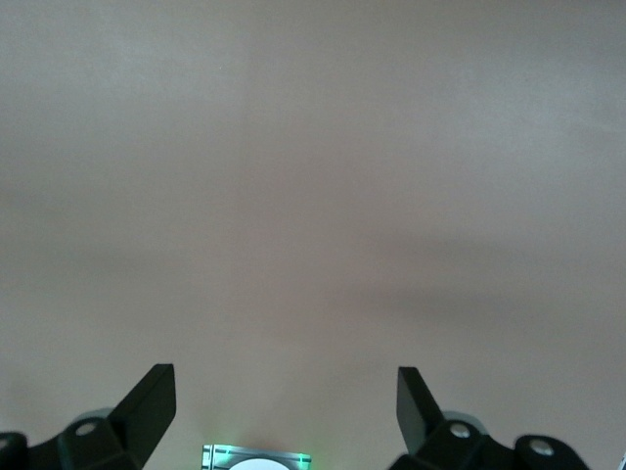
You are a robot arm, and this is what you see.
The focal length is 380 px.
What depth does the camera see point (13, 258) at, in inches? 22.8 in
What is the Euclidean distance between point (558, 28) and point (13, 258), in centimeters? 86.1 cm
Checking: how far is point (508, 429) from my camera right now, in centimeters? 68.0 cm
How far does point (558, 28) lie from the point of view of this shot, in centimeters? 51.0 cm
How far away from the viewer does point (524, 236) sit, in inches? 23.1 in
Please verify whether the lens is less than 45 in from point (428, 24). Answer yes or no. yes
